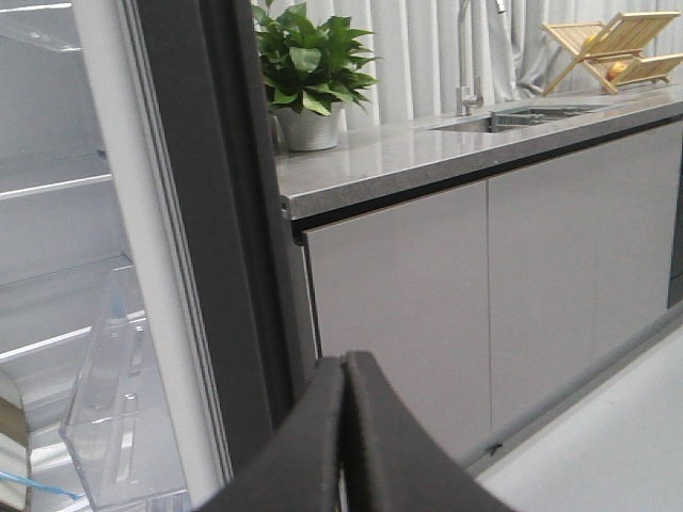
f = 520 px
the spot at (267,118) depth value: 24.6cm
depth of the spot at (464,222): 115.5cm
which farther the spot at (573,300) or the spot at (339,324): the spot at (573,300)
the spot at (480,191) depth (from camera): 115.6cm
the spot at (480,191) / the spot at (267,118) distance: 97.2cm
